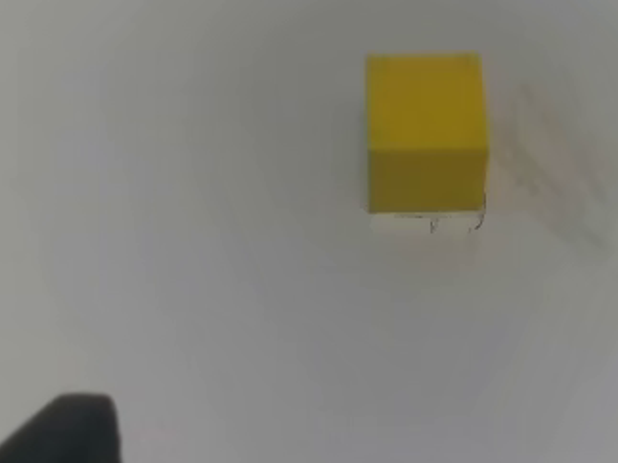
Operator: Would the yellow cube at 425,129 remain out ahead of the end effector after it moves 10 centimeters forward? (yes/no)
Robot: Yes
